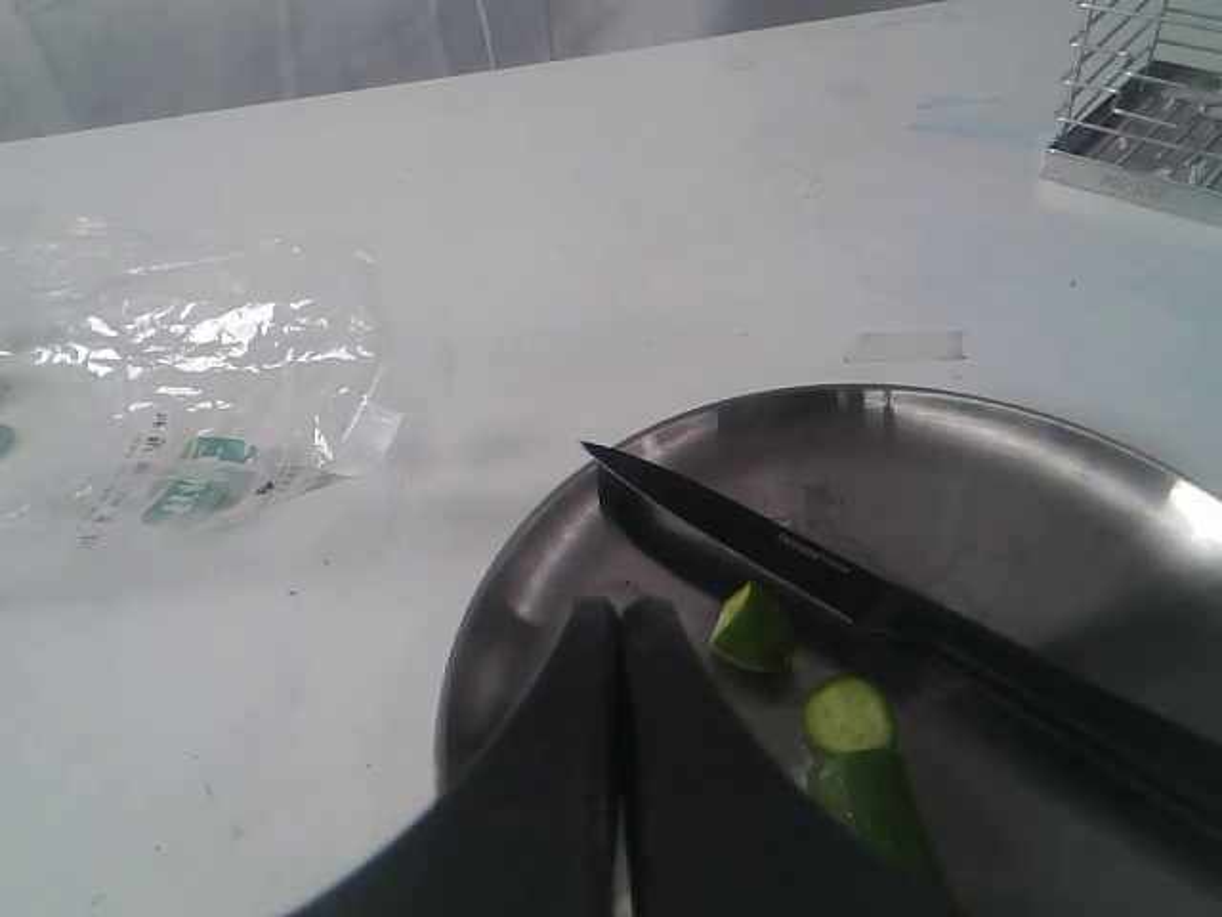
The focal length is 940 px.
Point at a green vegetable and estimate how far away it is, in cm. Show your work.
Pixel: (753, 635)
Opposite edges: (724, 607), (781, 664)
Apparent span = √((781 − 724)² + (664 − 607)²) = 81 px
Real span ≈ 2.2 cm
Depth = focal length × real span ÷ apparent span = 940 × 2.2 ÷ 81 = 25.5 cm
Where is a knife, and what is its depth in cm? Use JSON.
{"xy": [1159, 759], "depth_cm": 24.1}
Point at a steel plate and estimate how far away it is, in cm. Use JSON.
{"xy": [1012, 514], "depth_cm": 31.4}
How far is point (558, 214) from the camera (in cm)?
50.5
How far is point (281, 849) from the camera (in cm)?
24.3
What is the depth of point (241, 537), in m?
0.33
